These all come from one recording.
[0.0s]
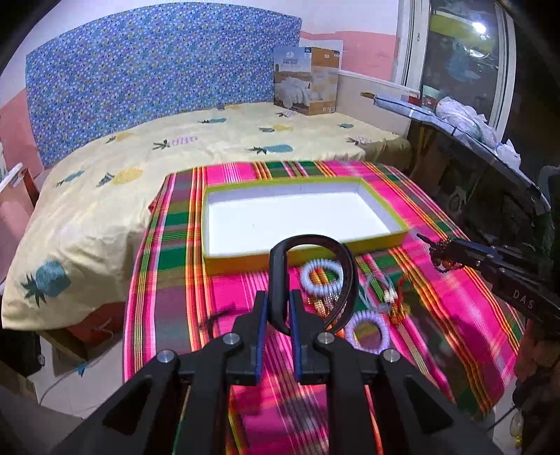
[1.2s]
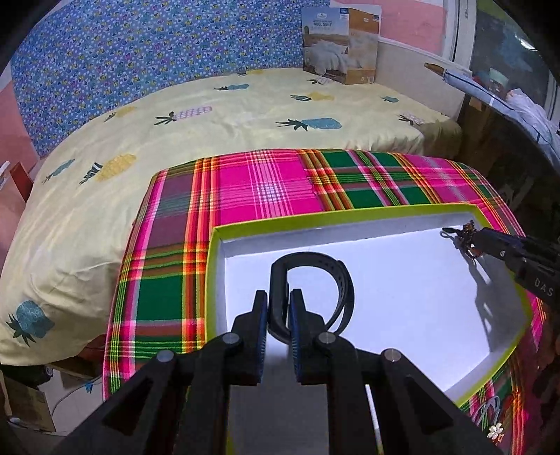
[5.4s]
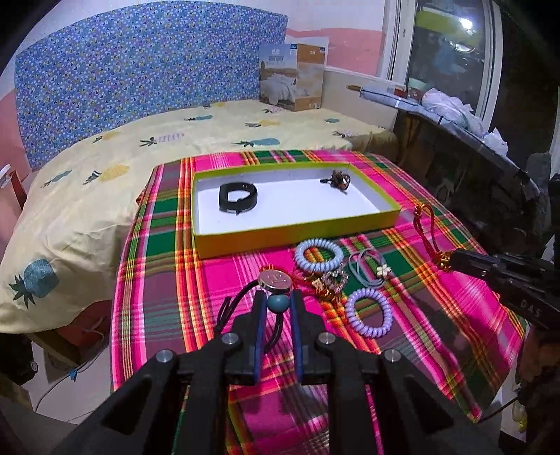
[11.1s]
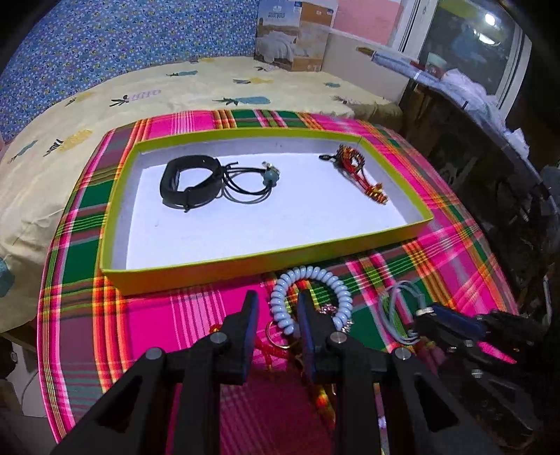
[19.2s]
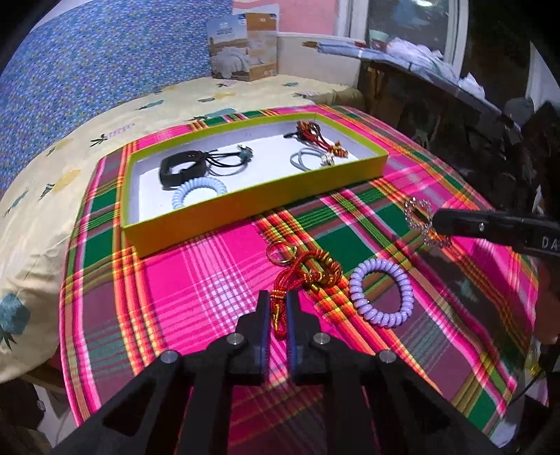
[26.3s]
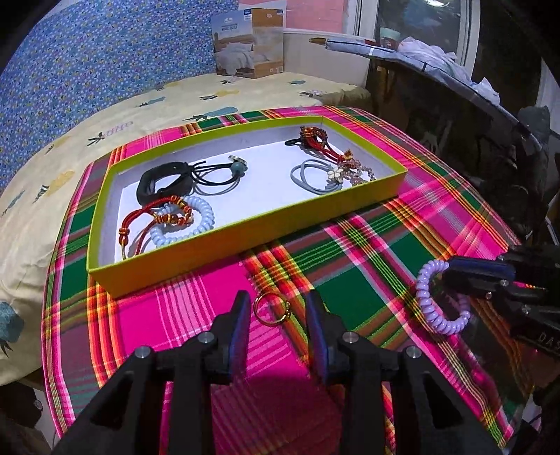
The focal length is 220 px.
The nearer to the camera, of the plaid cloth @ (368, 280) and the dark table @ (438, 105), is the plaid cloth.
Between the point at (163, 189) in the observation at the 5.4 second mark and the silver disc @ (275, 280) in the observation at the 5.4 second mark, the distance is 28.8 centimetres.
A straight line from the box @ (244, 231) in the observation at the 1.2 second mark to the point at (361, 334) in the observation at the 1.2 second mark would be 10.5 centimetres long.
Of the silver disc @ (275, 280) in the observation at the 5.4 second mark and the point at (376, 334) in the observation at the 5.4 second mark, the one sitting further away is the point at (376, 334) in the observation at the 5.4 second mark.
